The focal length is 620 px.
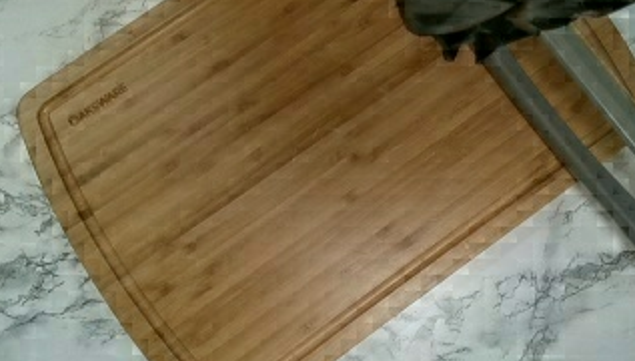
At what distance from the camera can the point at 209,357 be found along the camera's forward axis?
17.71 inches

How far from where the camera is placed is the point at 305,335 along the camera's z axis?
0.445m

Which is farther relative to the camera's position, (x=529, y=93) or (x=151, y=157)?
(x=151, y=157)

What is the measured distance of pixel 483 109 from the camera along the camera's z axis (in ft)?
1.485

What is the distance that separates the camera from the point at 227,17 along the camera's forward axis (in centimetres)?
48.2

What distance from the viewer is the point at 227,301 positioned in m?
0.453

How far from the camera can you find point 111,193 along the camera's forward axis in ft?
1.546

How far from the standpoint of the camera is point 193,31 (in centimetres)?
48.3

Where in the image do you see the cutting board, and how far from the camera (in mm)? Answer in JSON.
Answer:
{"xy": [305, 163], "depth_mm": 460}

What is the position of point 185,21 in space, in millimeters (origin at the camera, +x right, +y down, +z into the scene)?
(-103, -124, 486)

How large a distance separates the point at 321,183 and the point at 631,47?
26.5 cm

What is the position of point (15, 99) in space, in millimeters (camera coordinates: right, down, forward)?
(-231, -63, 489)

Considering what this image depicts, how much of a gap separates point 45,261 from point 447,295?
29.6 centimetres

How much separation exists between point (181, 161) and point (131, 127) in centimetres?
4.7

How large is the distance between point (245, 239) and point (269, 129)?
3.29 inches

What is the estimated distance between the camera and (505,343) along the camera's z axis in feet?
1.475
